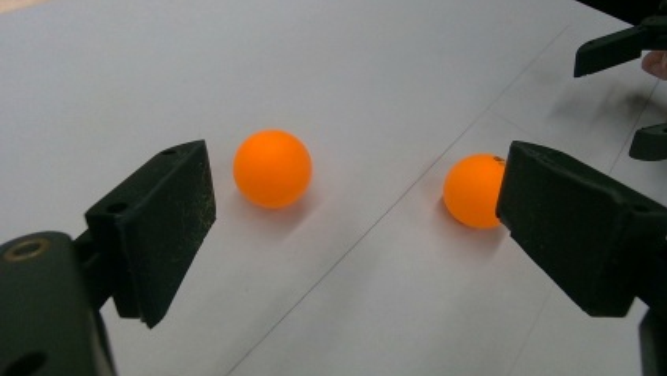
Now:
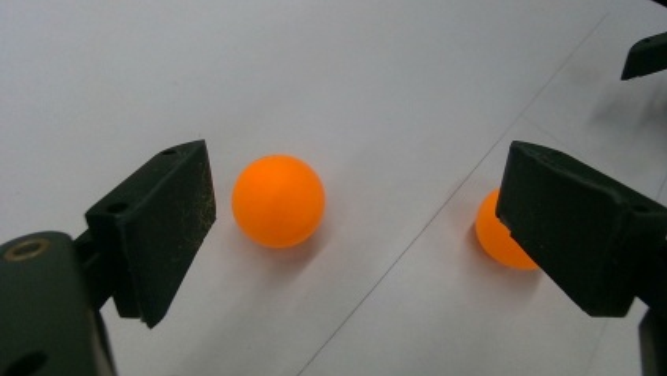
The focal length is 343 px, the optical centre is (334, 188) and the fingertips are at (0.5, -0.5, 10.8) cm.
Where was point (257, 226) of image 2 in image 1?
[255, 191]
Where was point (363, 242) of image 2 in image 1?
[346, 208]
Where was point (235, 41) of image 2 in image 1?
[237, 47]
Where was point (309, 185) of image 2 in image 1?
[299, 157]
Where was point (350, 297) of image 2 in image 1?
[334, 252]
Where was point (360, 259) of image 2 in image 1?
[343, 222]
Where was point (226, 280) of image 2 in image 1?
[227, 236]
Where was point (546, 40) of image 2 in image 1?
[512, 47]
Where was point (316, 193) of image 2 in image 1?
[305, 164]
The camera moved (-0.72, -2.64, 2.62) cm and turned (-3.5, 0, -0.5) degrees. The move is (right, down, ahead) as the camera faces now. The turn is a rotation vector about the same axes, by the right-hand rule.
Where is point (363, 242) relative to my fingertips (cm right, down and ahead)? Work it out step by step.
Match in image 1: (346, 208)
Lens distortion: small
Corrected for the turn = (346, 208) rotated by (3.5, 0, 0.5) degrees = (346, 187)
Parallax in y = 187 - 242 = -55 px
Pixels from centre = 187 - 188 = -1 px
Depth = (focal length · move down - pixels from centre · move ahead) / parallax = (343 · (-2.64) - (-1) · 2.62) / (-55) = (-905.52 - (-2.62)) / (-55) = -902.9 / (-55) = 16.4 cm
Right of the camera = (x - centre x) · depth / focal length = (363 - 334) · 16.4 / 343 = 1.4 cm
Down from the camera = (y - centre y) · depth / focal length = (242 - 188) · 16.4 / 343 = 2.6 cm
From the fingertips = (right, down, depth) - fingertips = (1.4, 2.6, 16.4) - (0.5, -0.5, 10.8) = (0.9, 3.1, 5.6) cm
Between the fingers? no
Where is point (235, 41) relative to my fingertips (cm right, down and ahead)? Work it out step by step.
Match in image 1: (237, 47)
Lens distortion: small
Corrected for the turn = (237, 47) rotated by (3.5, 0, 0.5) degrees = (236, 21)
Parallax in y = 21 - 41 = -20 px
Pixels from centre = 21 - 188 = -167 px
Depth = (focal length · move down - pixels from centre · move ahead) / parallax = (343 · (-2.64) - (-167) · 2.62) / (-20) = (-905.52 - (-437.54)) / (-20) = -467.98 / (-20) = 23.4 cm
Right of the camera = (x - centre x) · depth / focal length = (235 - 334) · 23.4 / 343 = -6.8 cm
Down from the camera = (y - centre y) · depth / focal length = (41 - 188) · 23.4 / 343 = -10.0 cm
From the fingertips = (right, down, depth) - fingertips = (-6.8, -10.0, 23.4) - (0.5, -0.5, 10.8) = (-7.3, -9.5, 12.6) cm
Between the fingers? no
